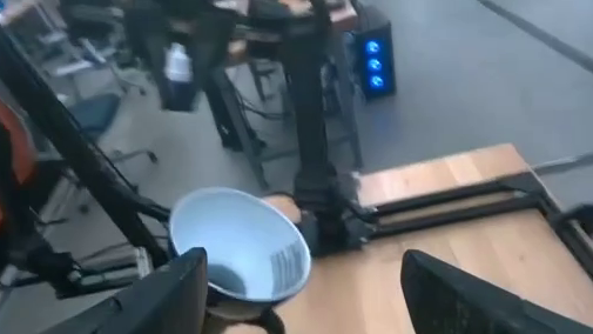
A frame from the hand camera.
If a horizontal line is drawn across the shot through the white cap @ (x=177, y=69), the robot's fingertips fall below it.
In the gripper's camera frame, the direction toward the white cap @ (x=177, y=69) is up.
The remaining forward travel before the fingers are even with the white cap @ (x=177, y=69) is 22 centimetres.
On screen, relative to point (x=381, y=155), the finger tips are lower.
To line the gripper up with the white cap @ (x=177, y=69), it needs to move 8 centimetres left.
